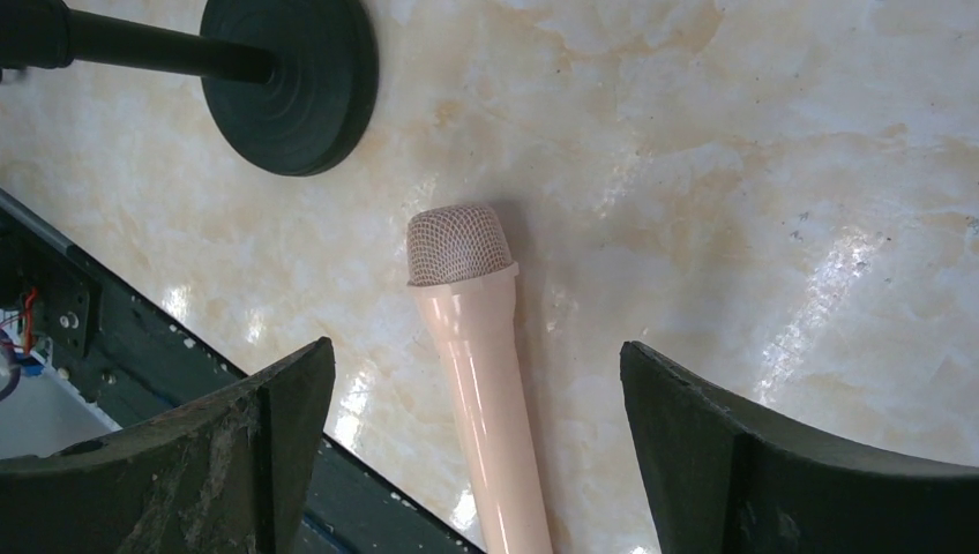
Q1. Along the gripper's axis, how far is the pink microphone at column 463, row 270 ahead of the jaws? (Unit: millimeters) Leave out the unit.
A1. 52

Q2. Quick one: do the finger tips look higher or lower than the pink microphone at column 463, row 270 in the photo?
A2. lower

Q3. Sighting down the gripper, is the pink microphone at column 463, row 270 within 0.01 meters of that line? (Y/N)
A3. N

